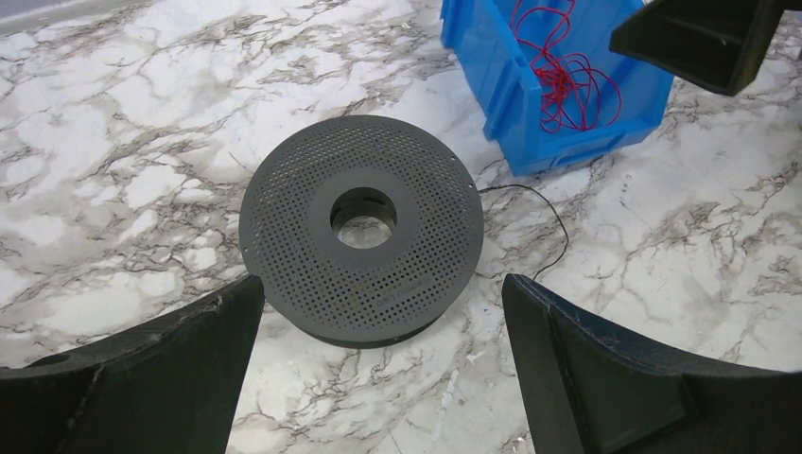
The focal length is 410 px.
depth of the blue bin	38.4 centimeters.
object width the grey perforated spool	19.6 centimeters.
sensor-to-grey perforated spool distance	35.3 centimeters.
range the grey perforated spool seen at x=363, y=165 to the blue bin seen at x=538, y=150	16.5 centimeters.
